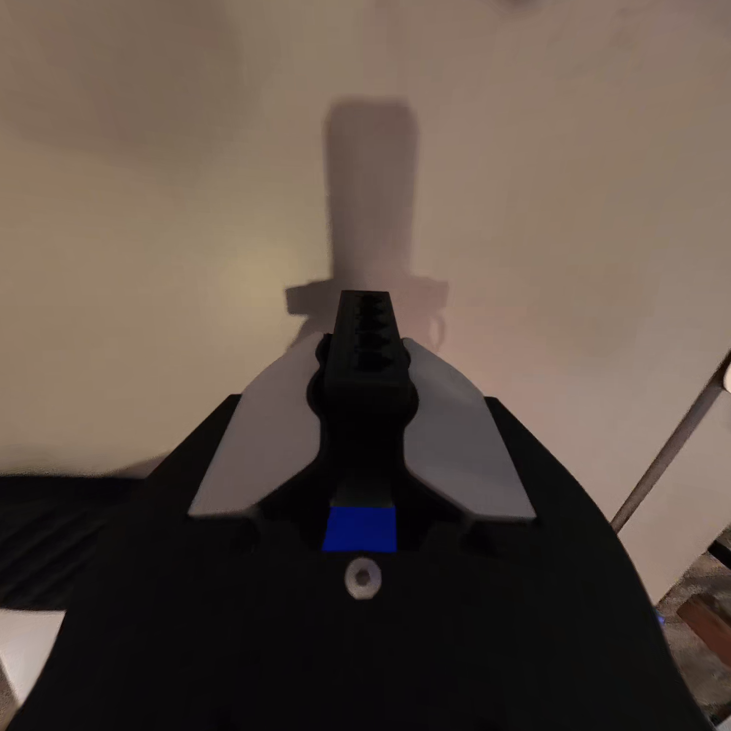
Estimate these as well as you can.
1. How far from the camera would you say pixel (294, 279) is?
18.4cm
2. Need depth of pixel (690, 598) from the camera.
202.4cm
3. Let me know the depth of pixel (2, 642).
27.0cm
